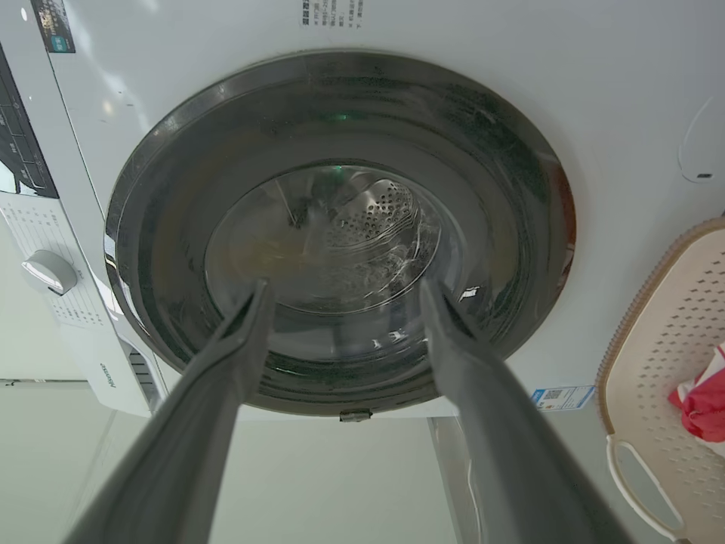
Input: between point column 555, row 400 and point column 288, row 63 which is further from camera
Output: It would be point column 555, row 400.
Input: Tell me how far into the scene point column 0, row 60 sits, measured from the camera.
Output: I'd estimate 293 millimeters.
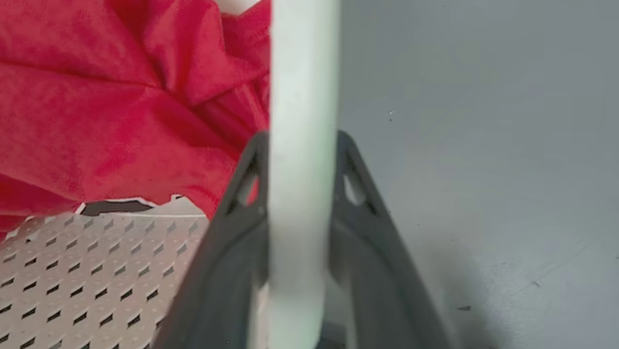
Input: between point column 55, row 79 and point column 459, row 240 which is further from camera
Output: It would be point column 459, row 240.
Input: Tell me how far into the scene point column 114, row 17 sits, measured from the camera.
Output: I'd estimate 195 millimeters.
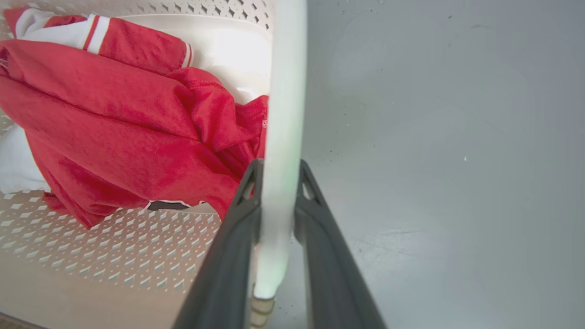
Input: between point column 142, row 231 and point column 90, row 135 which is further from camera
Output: It would be point column 142, row 231.
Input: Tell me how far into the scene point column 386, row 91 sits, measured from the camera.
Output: I'd estimate 232 millimeters.
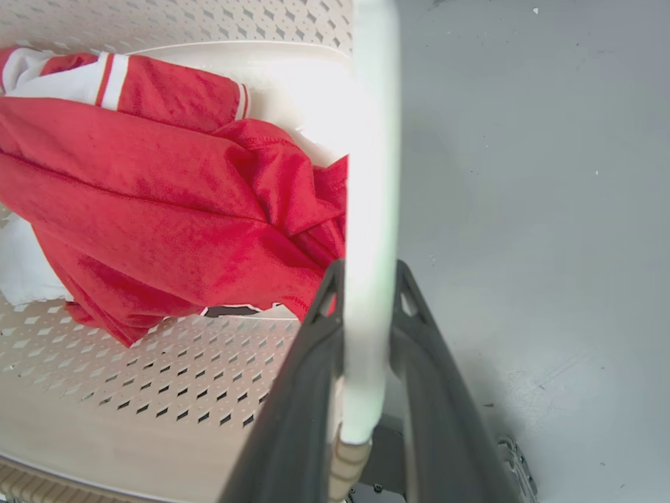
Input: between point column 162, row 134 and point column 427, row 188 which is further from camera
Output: It would be point column 427, row 188.
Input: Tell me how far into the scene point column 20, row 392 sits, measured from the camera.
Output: I'd estimate 204 millimeters.
